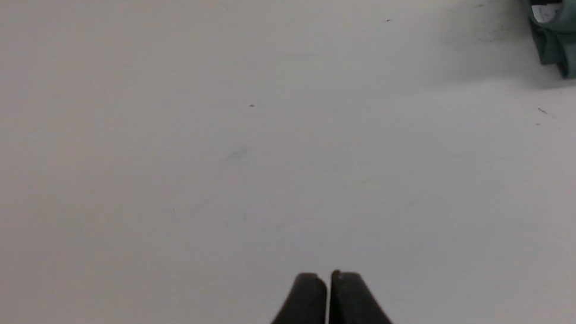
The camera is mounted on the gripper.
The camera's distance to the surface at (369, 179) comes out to 38.4 cm.
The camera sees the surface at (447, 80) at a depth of 42.2 cm.
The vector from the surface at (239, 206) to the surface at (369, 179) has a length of 9.6 cm.
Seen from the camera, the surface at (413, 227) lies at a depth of 35.7 cm.
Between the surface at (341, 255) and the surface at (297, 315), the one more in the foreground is the surface at (297, 315).
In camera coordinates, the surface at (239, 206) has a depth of 39.2 cm.
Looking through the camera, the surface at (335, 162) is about 39.8 cm away.
